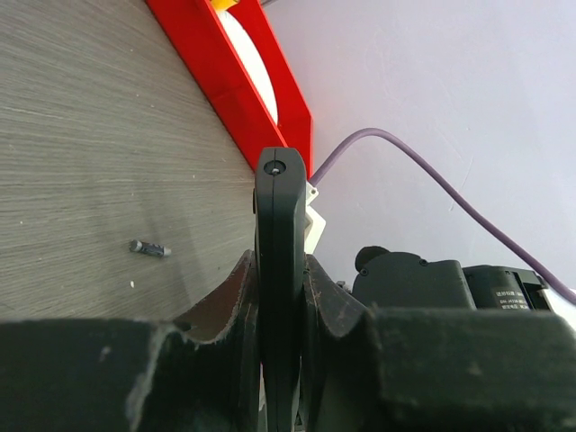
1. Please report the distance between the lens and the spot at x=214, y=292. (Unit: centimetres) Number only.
9.6
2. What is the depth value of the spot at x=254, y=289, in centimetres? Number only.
10.1
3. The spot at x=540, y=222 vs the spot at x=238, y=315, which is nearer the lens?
spot at x=238, y=315
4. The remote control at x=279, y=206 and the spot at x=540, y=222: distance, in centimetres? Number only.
77.9
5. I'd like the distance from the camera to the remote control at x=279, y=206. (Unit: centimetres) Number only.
8.8
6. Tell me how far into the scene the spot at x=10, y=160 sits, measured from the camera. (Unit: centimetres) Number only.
22.9
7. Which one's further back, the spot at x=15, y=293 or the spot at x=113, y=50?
spot at x=113, y=50
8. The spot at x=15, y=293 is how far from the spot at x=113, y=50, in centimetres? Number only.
26.3
